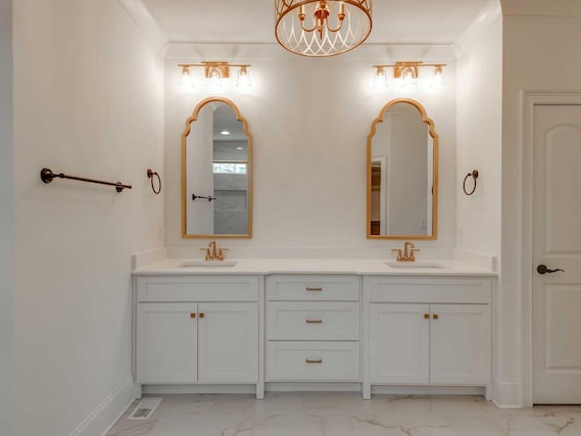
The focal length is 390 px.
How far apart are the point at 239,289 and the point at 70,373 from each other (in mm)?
1024

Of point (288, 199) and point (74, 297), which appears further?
point (288, 199)

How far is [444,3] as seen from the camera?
98.5 inches

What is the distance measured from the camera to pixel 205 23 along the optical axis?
2786 millimetres

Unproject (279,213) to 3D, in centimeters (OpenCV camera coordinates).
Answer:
(-9, -3, 314)

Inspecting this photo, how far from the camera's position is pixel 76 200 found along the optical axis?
188cm

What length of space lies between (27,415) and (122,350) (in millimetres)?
847

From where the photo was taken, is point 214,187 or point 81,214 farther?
point 214,187

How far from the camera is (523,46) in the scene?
242 centimetres

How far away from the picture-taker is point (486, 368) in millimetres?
2507

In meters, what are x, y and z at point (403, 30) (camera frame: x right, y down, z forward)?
(0.84, -1.39, 2.87)

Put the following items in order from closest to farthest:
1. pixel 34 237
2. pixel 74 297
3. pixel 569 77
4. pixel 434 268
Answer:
pixel 34 237, pixel 74 297, pixel 569 77, pixel 434 268

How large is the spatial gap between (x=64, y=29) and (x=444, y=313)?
263 cm

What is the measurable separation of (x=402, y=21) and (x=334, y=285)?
1.91m

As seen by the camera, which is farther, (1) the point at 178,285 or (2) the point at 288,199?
(2) the point at 288,199

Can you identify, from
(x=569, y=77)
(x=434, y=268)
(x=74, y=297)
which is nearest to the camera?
(x=74, y=297)

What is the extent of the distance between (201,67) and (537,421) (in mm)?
3337

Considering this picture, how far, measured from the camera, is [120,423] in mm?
2280

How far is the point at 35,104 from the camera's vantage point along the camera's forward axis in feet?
5.21

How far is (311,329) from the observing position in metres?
2.56

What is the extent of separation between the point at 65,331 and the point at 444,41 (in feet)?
10.4

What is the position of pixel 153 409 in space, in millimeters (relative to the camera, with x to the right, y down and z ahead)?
(-850, 1194, 2433)

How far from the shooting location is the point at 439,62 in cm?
309
